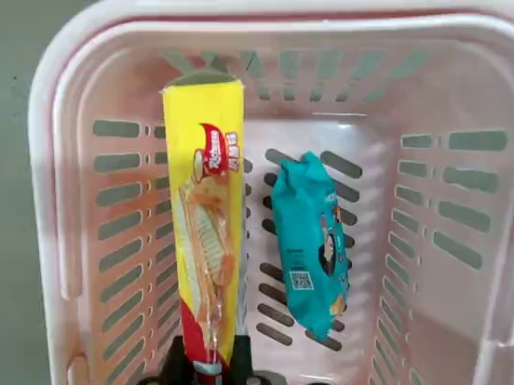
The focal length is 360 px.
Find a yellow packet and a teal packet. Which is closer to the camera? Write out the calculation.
Yellow packet: at (202, 113), depth: about 12.3 cm
Teal packet: at (314, 260), depth: about 23.9 cm
Depths: 12.3 < 23.9
Closer to the camera: yellow packet
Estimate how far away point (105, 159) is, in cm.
17.3
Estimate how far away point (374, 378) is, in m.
0.274
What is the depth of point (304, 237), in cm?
23.8
